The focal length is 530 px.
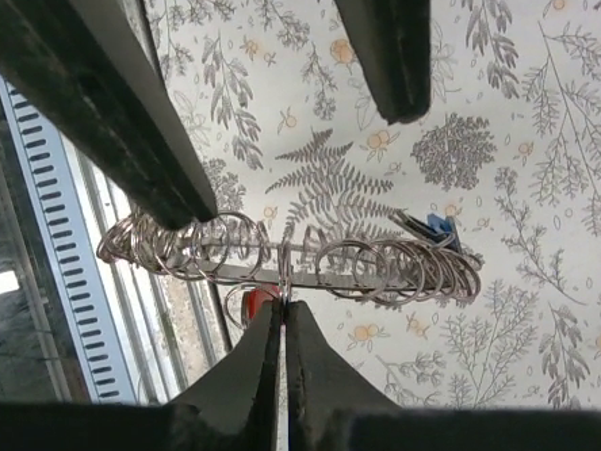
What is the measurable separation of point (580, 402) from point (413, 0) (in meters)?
0.47

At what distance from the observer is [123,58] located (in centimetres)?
6.7

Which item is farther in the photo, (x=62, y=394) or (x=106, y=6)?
(x=62, y=394)

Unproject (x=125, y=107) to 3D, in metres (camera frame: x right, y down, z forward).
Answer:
(-0.021, -0.014, 0.063)

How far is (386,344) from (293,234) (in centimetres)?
11.9

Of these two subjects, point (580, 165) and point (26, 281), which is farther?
point (26, 281)

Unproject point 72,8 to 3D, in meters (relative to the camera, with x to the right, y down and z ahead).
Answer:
(-0.024, -0.023, 0.055)

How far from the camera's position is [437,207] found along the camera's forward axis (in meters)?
0.42

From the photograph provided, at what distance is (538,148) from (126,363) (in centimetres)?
37.8

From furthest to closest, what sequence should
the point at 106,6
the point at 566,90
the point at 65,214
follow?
the point at 65,214, the point at 566,90, the point at 106,6

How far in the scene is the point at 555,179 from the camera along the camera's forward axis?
1.351 ft

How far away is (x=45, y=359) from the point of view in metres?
0.45

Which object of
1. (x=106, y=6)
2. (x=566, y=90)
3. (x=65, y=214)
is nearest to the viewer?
(x=106, y=6)

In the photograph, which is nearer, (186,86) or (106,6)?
(106,6)

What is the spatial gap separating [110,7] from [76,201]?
15.30 inches

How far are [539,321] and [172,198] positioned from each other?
41.8 centimetres

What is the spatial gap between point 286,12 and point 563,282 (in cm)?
30.2

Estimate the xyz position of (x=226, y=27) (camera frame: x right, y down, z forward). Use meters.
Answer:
(-0.057, -0.151, 0.408)

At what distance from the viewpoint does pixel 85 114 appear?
6.0 cm

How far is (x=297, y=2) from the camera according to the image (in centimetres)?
40.3

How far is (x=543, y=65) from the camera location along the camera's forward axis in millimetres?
401

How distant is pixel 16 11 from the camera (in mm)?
50

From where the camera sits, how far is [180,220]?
0.08 meters
